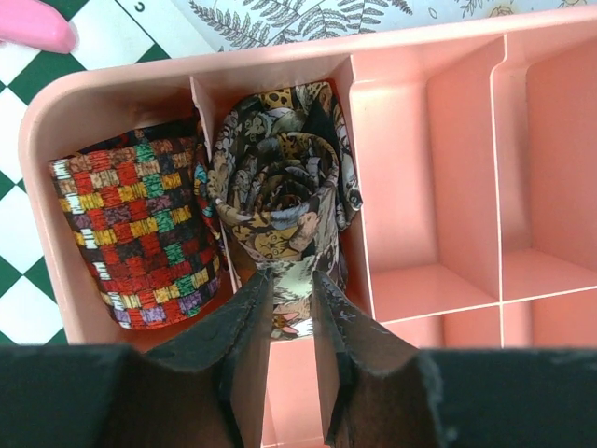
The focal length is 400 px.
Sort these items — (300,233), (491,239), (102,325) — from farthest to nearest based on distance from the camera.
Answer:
1. (491,239)
2. (102,325)
3. (300,233)

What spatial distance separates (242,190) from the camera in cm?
16.5

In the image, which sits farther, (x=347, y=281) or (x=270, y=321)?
(x=347, y=281)

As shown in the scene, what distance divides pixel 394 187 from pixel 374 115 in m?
0.043

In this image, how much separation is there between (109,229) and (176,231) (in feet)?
0.074

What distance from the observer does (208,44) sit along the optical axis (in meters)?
0.217

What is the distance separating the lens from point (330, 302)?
4.18 inches

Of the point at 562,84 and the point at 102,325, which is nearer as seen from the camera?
the point at 102,325

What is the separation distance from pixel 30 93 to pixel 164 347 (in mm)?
203

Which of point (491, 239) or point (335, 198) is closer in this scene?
point (335, 198)

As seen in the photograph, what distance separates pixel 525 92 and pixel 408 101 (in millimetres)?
70

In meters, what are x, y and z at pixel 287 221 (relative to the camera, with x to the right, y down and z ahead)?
(-0.004, -0.001, 0.136)

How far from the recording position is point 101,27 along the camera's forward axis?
21.0cm

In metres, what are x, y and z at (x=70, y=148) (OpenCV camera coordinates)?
(-0.093, -0.031, 0.162)

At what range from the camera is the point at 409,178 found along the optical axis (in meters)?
0.236

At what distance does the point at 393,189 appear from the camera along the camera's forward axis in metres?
0.236

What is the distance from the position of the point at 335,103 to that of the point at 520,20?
7.2 cm

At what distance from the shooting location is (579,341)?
0.722ft

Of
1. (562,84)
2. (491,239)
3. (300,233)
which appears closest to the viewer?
(300,233)

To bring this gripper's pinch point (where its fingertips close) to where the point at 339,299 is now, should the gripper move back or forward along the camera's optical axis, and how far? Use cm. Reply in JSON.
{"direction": "back", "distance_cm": 4.0}

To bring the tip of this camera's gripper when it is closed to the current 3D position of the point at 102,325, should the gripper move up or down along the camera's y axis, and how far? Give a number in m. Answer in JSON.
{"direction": "down", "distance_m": 0.021}

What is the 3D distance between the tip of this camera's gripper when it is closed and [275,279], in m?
0.005

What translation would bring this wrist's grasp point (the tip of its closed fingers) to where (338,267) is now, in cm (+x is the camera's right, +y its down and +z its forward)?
(2.1, -0.2, 2.5)

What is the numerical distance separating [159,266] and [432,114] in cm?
16.7

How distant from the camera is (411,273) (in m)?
0.235

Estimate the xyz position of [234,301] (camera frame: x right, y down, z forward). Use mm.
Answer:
(-17, 21, 108)

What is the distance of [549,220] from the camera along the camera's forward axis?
22.7cm
